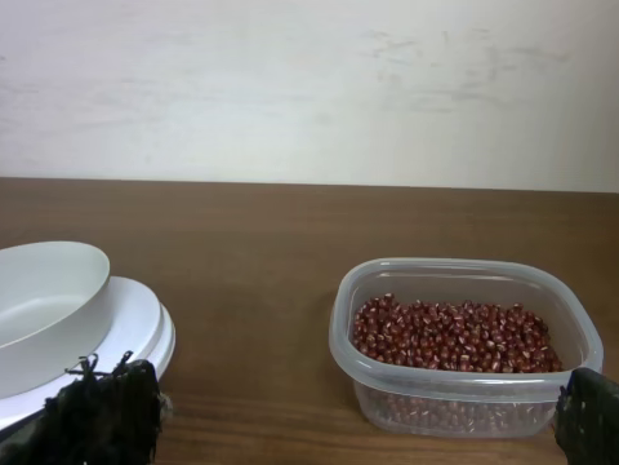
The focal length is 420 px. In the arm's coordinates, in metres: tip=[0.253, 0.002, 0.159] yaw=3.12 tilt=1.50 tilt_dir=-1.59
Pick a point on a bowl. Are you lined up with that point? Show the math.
Bowl: at (31, 311)
Where the gripper would land, going straight down: below the image
Error right in the image ≈ -0.248 m
Error up in the image ≈ 0.172 m
Image right, in the arm's axes = (cos(yaw), sin(yaw)) = (cos(3.12), sin(3.12)) = (-1.000, 0.022)
Image up, in the arm's axes = (-sin(yaw), cos(yaw)) = (-0.022, -1.000)
Move = error right × image right + error up × image up = -0.248 × (-1.000, 0.022) + 0.172 × (-0.022, -1.000) = (0.244, -0.177) m
Target = tip + move = (0.253, 0.002) + (0.244, -0.177) = (0.497, -0.175) m
Length of the move = √(0.244² + (-0.177)²) = 0.301 m
Lined up (within 0.02 m)? 0.301 ≥ 0.02, so no
